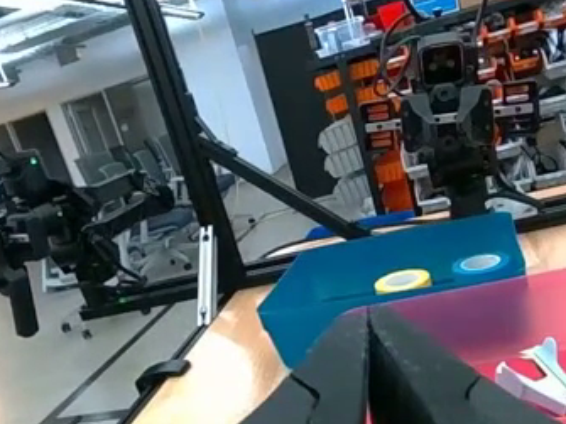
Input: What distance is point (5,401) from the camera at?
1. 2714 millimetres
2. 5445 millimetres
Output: 1.
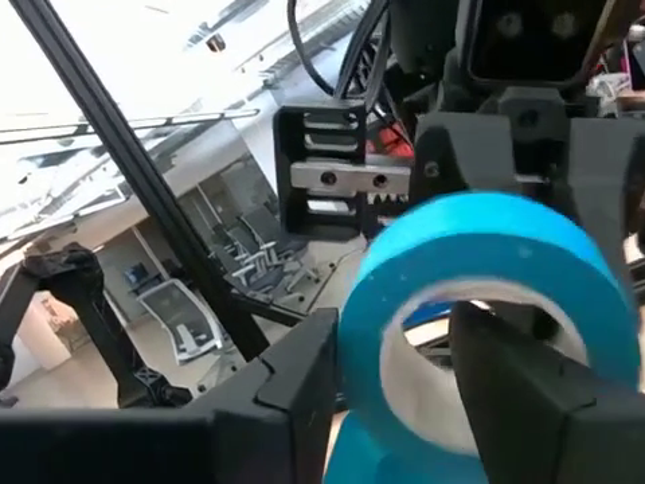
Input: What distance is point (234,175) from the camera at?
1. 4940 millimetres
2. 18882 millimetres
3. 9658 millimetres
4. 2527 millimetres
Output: 1.
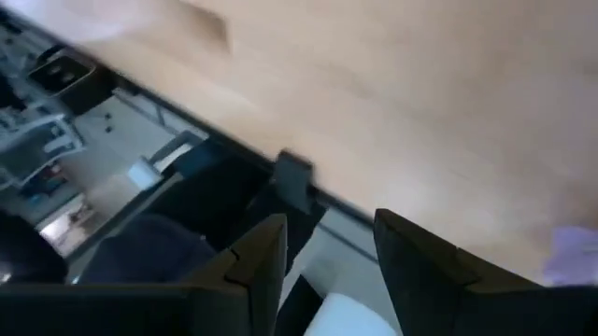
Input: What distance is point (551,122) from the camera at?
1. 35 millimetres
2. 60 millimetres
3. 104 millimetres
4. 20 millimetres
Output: 3.
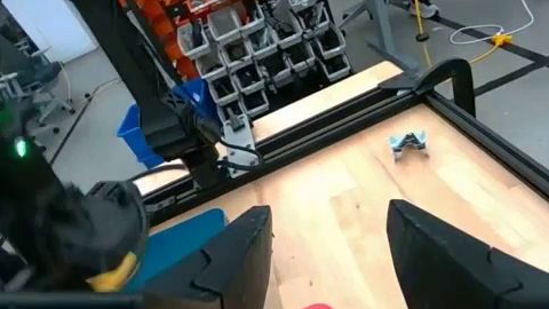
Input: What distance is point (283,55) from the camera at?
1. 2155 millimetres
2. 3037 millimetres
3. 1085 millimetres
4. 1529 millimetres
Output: 1.
